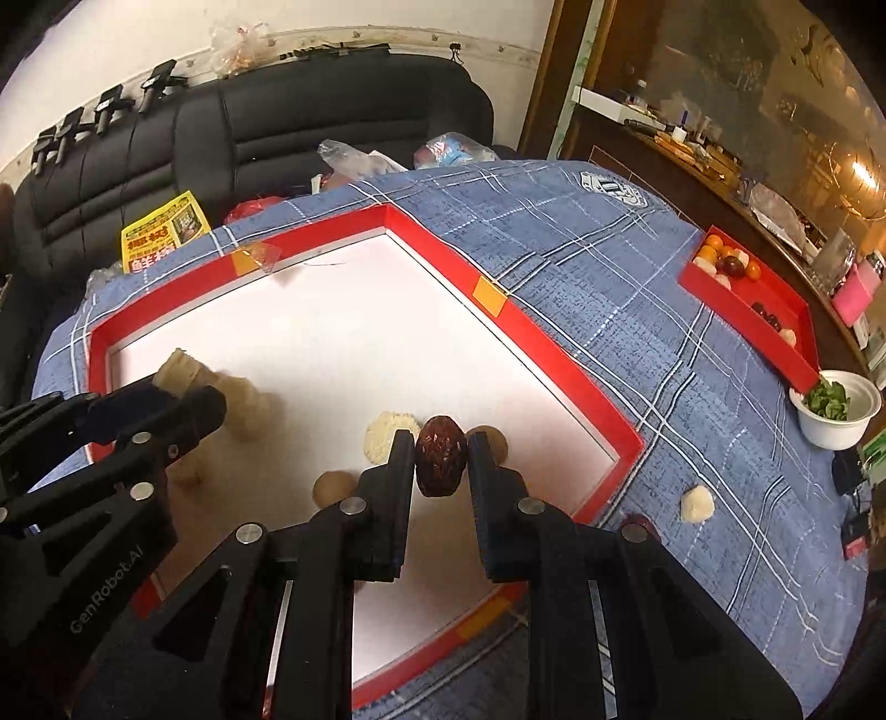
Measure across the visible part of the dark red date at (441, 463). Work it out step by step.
Real span ≈ 3.1 cm
Opposite edges: (441, 415), (441, 497)
Span in the image = 497 − 415 = 82 px
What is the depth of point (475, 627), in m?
0.104
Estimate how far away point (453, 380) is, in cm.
19.9
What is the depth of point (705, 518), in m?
0.152
